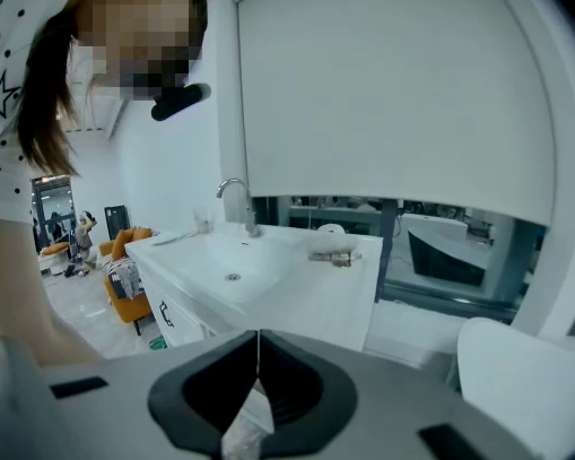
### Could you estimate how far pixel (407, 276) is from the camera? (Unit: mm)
about 996 millimeters

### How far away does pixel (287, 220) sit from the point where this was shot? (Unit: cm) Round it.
about 150 centimeters

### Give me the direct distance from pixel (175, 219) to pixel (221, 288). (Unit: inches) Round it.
about 40 inches

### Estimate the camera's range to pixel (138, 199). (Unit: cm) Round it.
about 175 centimeters

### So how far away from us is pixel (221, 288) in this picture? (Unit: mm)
about 568 millimeters

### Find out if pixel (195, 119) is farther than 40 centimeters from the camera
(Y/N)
Y

